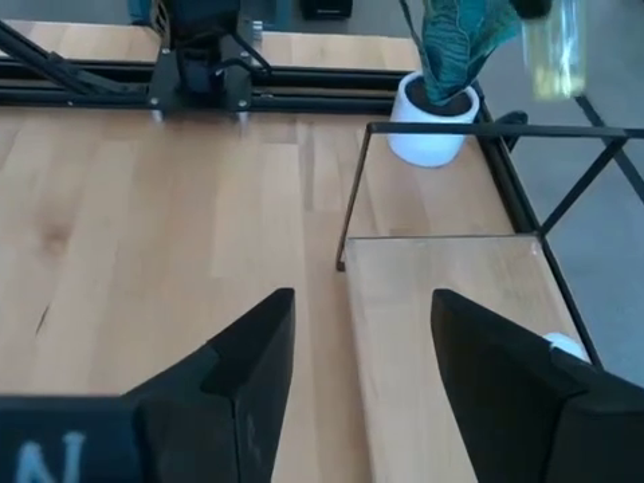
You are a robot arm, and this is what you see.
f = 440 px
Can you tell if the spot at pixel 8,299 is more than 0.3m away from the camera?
Yes

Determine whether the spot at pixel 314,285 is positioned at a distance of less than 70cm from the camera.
Yes

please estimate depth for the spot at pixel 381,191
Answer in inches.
20.3in

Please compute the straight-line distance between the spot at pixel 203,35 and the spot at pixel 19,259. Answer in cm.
30.2cm

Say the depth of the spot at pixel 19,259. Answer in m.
0.417m

